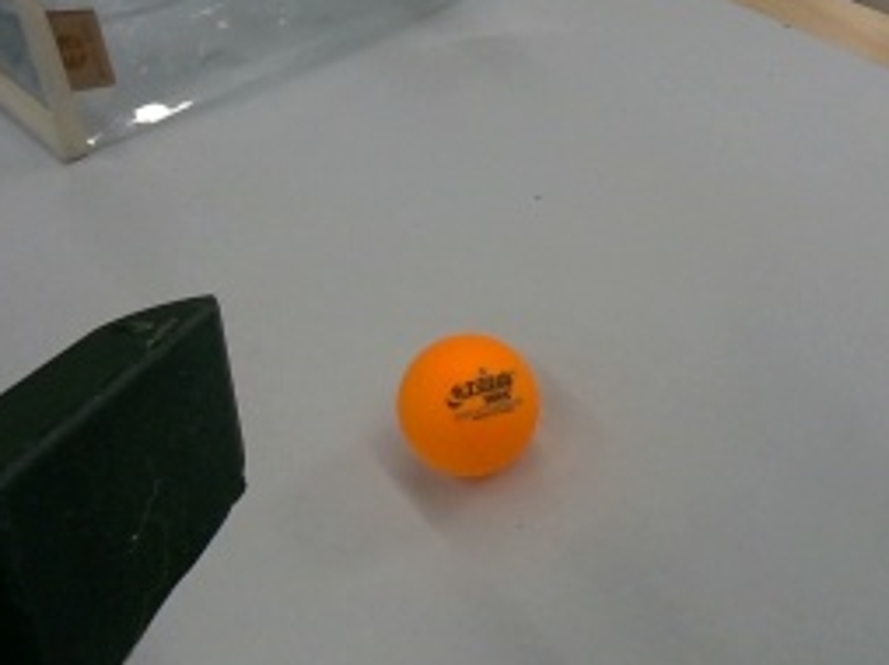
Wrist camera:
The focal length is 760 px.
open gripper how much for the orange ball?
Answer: 3.9 cm
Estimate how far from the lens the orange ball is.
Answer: 19.8 cm
